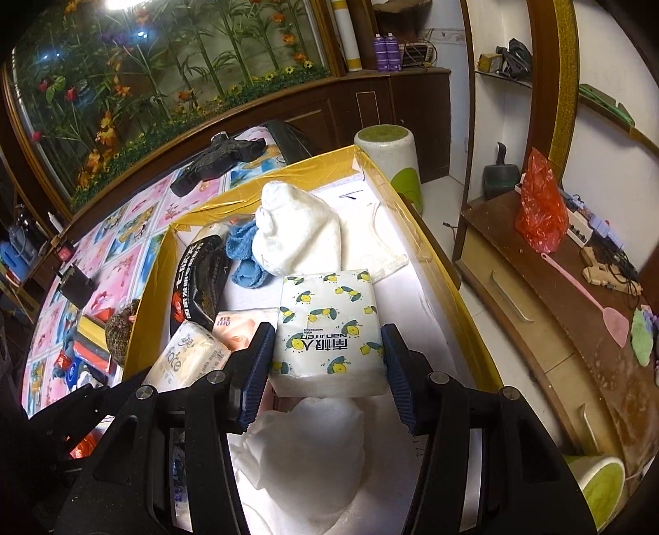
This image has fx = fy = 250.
[INFO] direct distance the white stool seen at column 391, row 161–point column 303, row 228: 94.0 centimetres.
[INFO] distance from camera to the white stool seen at column 391, row 161: 95.8 centimetres.
[INFO] point column 326, row 485 to the low wooden cabinet seen at column 535, row 288 straight line: 73.9 centimetres.
[INFO] estimated depth of the low wooden cabinet seen at column 535, row 288: 53.0 centimetres.
[INFO] point column 303, row 228 distance from viewpoint: 16.6 centimetres.
[INFO] point column 246, row 378 depth value: 7.7 centimetres.
[INFO] point column 397, row 146 → point column 151, row 375 length: 105.0 centimetres.
